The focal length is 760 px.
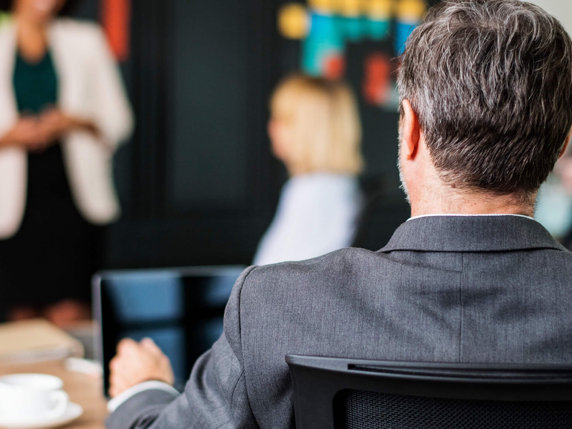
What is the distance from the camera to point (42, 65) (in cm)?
407

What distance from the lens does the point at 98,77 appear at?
4294mm

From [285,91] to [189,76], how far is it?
166cm

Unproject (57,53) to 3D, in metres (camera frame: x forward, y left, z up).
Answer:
(4.11, 1.21, 0.86)

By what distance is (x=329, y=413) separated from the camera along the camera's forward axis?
75 cm

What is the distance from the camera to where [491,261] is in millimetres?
814

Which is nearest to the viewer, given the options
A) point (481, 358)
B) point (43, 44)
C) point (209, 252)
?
point (481, 358)

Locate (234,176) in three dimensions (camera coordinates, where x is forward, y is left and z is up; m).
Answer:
(4.87, 0.33, 0.25)

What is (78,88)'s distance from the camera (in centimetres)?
420

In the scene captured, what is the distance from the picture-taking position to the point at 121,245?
450 cm

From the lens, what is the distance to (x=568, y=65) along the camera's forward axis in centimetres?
86

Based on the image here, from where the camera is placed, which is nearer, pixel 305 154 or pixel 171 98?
pixel 305 154

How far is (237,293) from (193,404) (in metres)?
0.17

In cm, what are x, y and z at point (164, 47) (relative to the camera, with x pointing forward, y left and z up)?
(458, 72, 99)

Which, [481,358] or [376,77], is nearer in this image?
[481,358]

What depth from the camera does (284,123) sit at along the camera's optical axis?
3275 millimetres

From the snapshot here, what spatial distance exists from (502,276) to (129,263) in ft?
12.8

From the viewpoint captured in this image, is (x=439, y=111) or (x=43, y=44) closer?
(x=439, y=111)

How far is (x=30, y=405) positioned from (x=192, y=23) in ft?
12.1

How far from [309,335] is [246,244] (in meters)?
4.11

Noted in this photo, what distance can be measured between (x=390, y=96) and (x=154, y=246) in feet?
6.55

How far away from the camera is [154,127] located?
4576mm

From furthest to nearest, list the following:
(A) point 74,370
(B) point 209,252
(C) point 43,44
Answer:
1. (B) point 209,252
2. (C) point 43,44
3. (A) point 74,370
